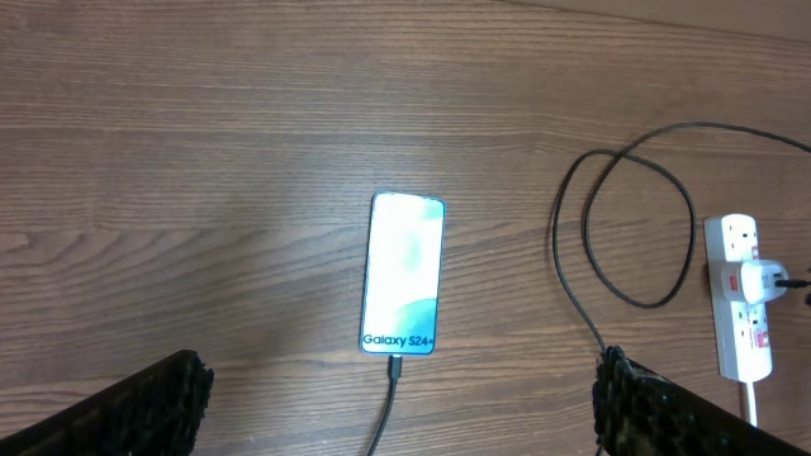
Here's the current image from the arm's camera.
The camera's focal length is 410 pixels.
By how much should the gripper move forward to bring its tips level with the phone at (407, 229)?
=> 11.9 inches.
